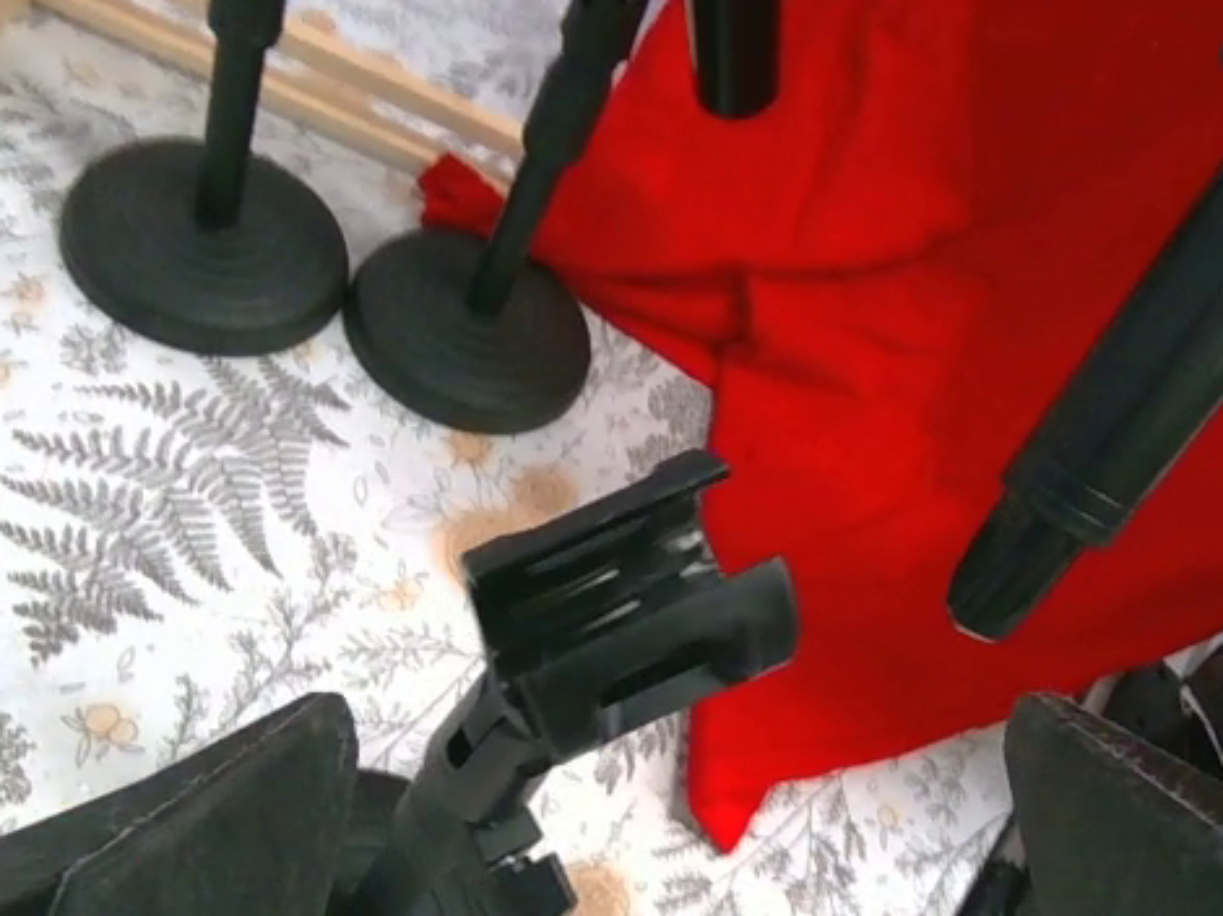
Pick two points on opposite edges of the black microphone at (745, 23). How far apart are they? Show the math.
Actual size ≈ 2.7 cm
Edges: (688, 23), (779, 23)
Size in the image = 779 - 688 = 91 px
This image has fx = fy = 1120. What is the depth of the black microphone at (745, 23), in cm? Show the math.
Depth = focal length · actual size / size in the image = 1120 · 2.7 / 91 = 33.2 cm
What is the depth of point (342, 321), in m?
0.477
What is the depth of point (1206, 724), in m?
0.444
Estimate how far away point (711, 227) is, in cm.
52.4
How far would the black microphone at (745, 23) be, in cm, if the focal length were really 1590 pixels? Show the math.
Depth = focal length · actual size / size in the image = 1590 · 2.7 / 91 = 47.2 cm
